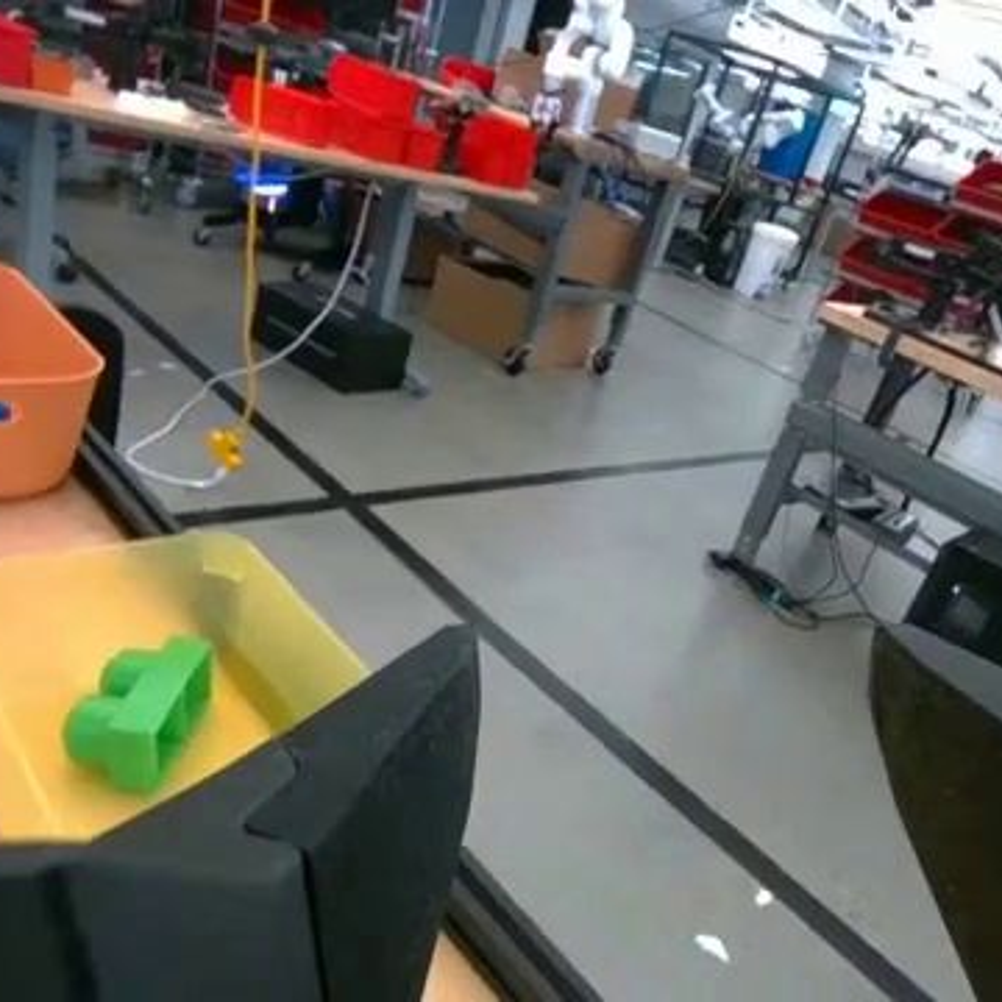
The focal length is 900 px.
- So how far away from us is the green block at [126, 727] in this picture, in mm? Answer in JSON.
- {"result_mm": 337}
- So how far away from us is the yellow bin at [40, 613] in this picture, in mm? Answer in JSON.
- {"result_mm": 363}
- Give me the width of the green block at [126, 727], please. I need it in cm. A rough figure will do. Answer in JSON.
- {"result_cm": 4}
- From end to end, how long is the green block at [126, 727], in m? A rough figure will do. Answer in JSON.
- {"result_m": 0.06}
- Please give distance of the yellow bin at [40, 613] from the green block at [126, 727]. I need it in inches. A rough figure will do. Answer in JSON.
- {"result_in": 3}
